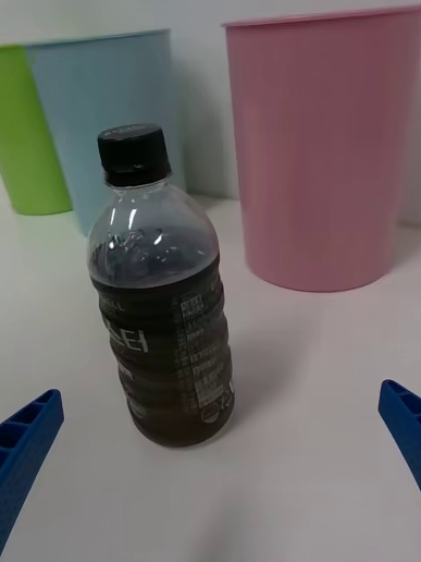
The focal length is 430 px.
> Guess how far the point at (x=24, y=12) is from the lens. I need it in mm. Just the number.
659
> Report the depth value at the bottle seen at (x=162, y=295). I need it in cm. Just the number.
20.1
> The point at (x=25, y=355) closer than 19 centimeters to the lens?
Nope
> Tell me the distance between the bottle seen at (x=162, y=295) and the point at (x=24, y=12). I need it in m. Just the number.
0.680
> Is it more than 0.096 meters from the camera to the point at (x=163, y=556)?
Yep
